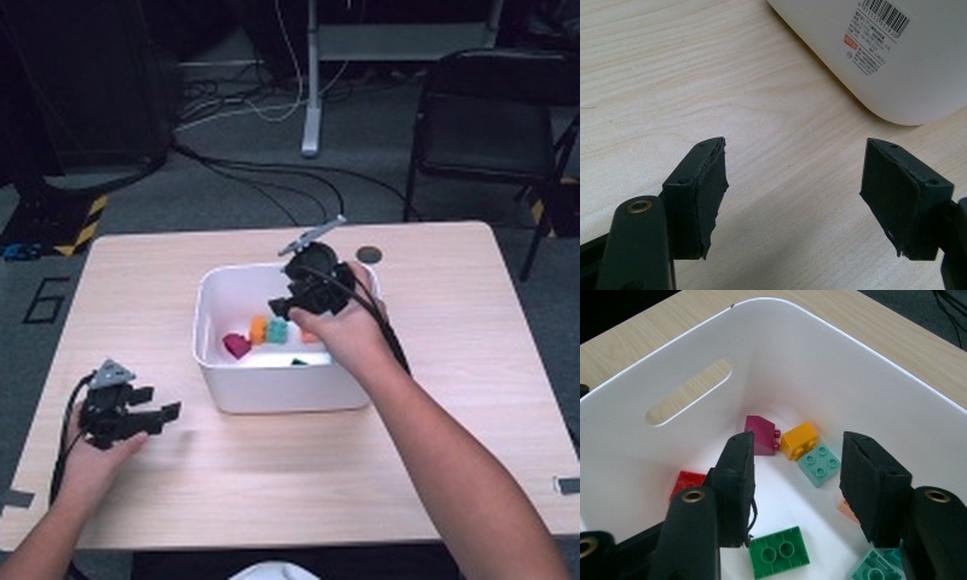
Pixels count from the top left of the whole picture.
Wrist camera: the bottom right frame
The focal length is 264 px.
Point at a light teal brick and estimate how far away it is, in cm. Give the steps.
Location: (818, 463)
Endpoints: (805, 475), (833, 452)
Size in the image = √((833 − 805)² + (475 − 452)²) = 36 px
Actual size ≈ 3.8 cm
Depth = focal length × actual size / size in the image = 264 × 3.8 / 36 = 27.9 cm
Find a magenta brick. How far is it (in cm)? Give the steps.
Location: (760, 434)
Endpoints: (761, 417), (761, 455)
Size in the image = 455 − 417 = 38 px
Actual size ≈ 3.9 cm
Depth = focal length × actual size / size in the image = 264 × 3.9 / 38 = 27.1 cm
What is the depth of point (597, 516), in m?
0.137
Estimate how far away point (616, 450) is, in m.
0.188
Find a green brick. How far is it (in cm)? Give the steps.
Location: (779, 550)
Endpoints: (751, 560), (804, 544)
Size in the image = √((804 − 751)² + (560 − 544)²) = 55 px
Actual size ≈ 4.8 cm
Depth = focal length × actual size / size in the image = 264 × 4.8 / 55 = 23.0 cm
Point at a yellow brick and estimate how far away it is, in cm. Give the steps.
Location: (798, 439)
Endpoints: (782, 451), (814, 430)
Size in the image = √((814 − 782)² + (451 − 430)²) = 38 px
Actual size ≈ 4.1 cm
Depth = focal length × actual size / size in the image = 264 × 4.1 / 38 = 28.5 cm
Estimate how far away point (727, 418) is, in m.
0.275
